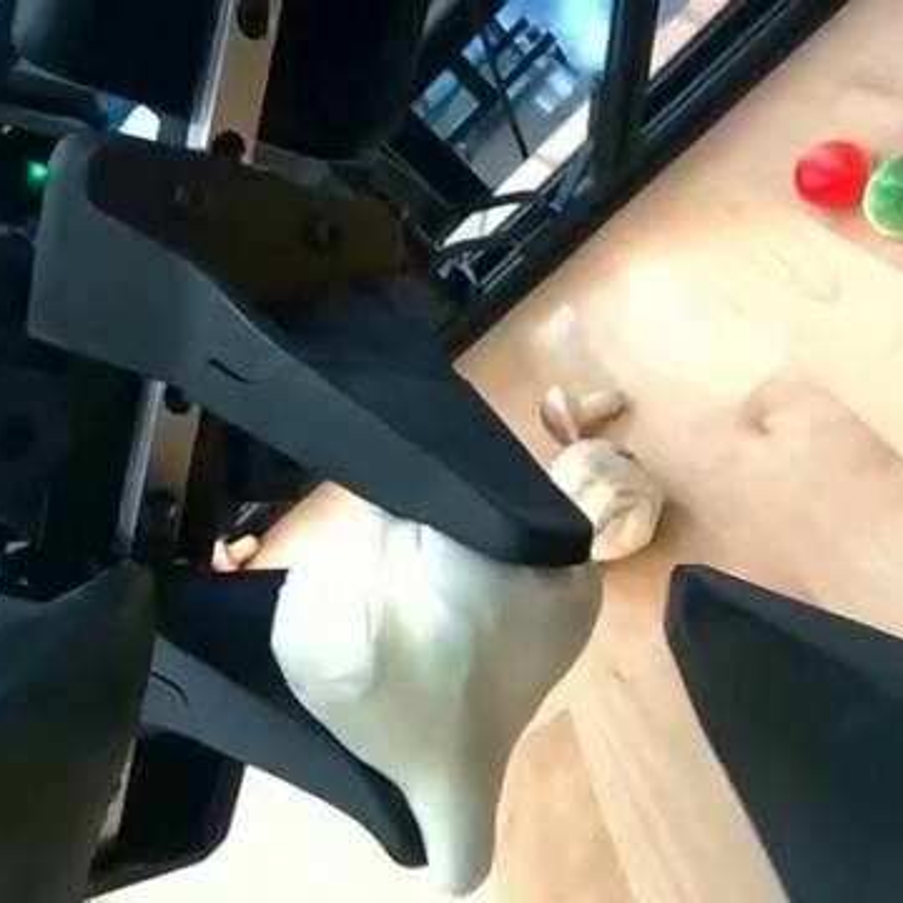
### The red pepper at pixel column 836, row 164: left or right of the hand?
right

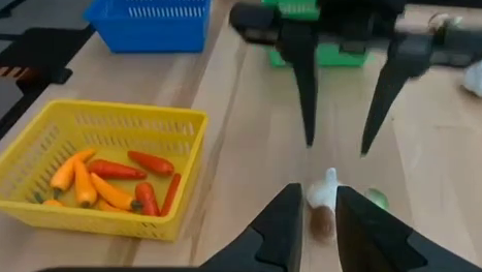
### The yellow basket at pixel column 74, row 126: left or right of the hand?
left

